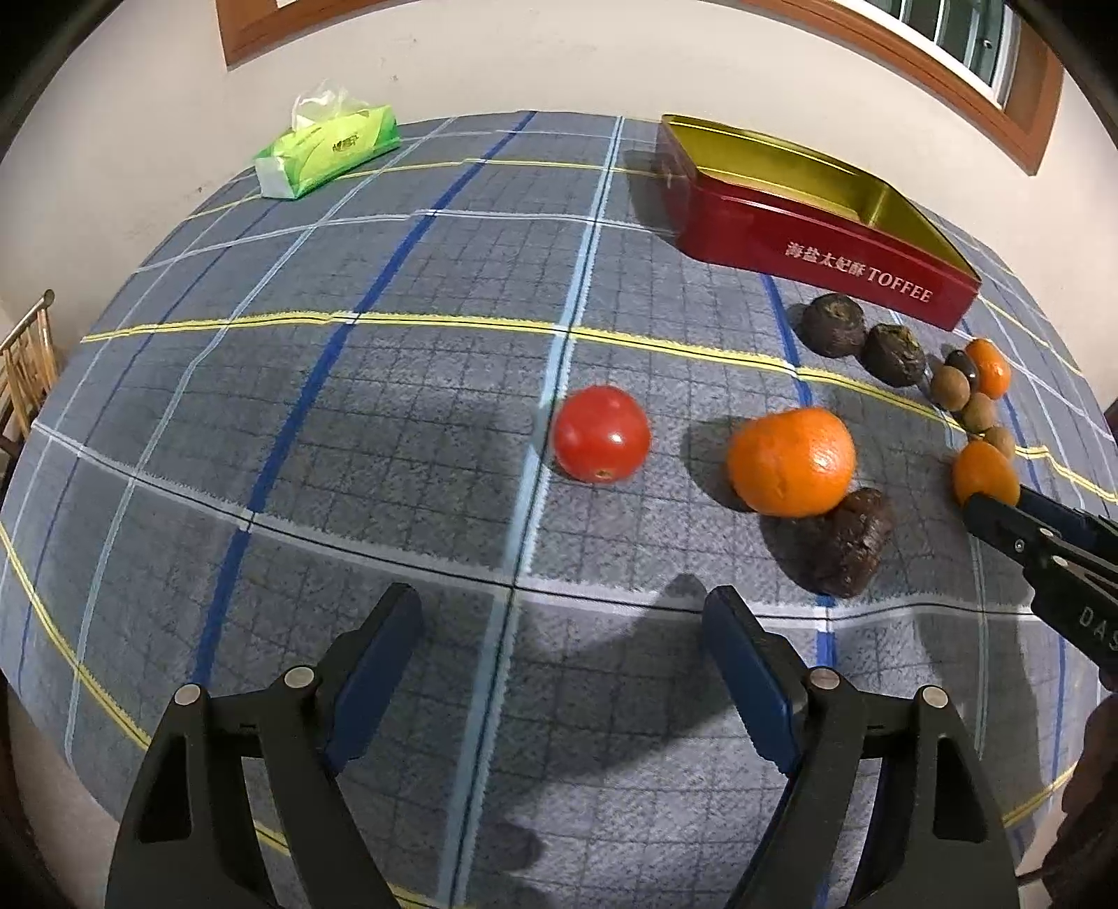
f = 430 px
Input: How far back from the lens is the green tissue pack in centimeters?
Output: The depth is 26cm.
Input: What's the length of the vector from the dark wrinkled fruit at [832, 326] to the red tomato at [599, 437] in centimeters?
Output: Just about 14cm.
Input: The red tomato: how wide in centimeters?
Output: Maybe 3cm.
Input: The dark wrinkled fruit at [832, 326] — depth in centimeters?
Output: Its depth is about 17cm.
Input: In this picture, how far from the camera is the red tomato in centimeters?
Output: About 12cm from the camera.
